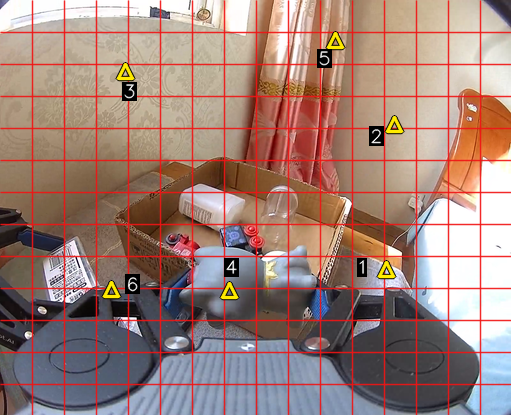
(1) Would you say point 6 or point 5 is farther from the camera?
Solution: point 5
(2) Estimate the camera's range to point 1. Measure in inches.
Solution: about 13.7in
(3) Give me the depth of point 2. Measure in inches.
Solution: about 40.9in
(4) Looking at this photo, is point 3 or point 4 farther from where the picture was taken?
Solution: point 3
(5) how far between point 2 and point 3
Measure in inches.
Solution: about 49.7in
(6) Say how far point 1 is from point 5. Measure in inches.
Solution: about 36.6in
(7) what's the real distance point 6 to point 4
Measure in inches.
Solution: about 9.6in
